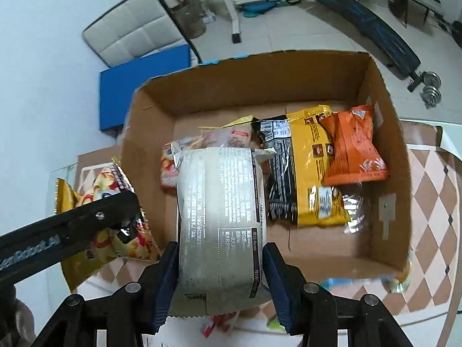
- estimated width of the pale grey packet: 5 centimetres.
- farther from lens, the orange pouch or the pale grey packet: The orange pouch.
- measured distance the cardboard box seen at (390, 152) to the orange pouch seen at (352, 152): 5 centimetres.
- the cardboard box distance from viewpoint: 18 centimetres.
